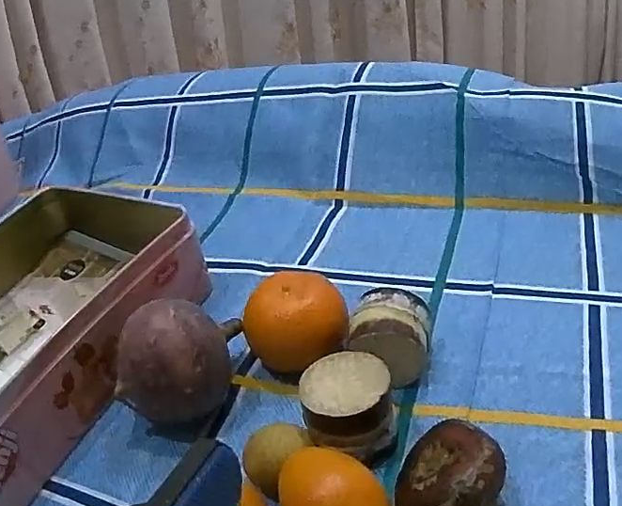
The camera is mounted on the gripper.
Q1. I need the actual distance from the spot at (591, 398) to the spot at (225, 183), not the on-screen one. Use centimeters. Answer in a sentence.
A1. Measured point to point, the spot at (591, 398) and the spot at (225, 183) are 29.2 cm apart.

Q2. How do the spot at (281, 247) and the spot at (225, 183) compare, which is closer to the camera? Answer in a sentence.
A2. Of the spot at (281, 247) and the spot at (225, 183), nearest the camera position is the spot at (281, 247).

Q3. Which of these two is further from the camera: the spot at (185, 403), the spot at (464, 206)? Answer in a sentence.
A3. Comparing the spot at (464, 206) and the spot at (185, 403), the more distant object is the spot at (464, 206).

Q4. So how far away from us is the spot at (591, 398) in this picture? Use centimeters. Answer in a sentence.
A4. The distance between the camera and the spot at (591, 398) comes out to 20.3 cm.

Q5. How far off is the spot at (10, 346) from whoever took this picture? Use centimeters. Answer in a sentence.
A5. The distance between the camera and the spot at (10, 346) comes out to 30.8 cm.

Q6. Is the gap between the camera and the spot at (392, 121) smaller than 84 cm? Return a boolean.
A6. True

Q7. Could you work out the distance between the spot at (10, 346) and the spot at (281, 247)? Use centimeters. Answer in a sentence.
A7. Measured in 3D, the distance from the spot at (10, 346) to the spot at (281, 247) is 17.6 cm.

